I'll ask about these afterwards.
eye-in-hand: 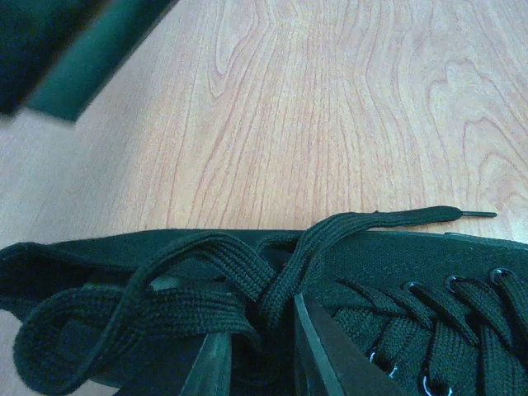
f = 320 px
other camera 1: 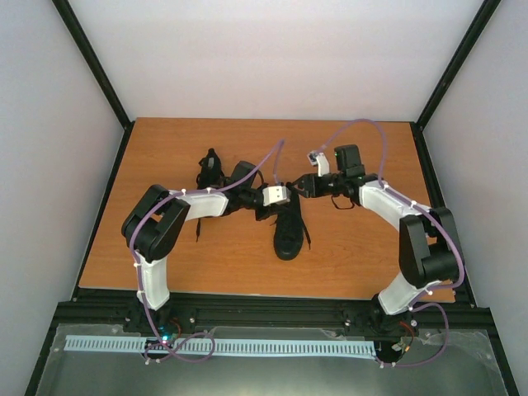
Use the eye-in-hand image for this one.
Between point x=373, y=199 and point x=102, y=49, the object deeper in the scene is point x=373, y=199.
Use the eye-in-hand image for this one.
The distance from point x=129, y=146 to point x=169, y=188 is 5.2 centimetres.
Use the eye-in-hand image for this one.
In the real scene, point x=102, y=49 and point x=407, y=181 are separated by 16.9 centimetres, point to point.
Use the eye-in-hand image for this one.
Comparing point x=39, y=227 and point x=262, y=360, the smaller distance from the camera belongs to point x=262, y=360.
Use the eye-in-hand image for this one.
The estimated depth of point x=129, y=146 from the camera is 22.8 centimetres.
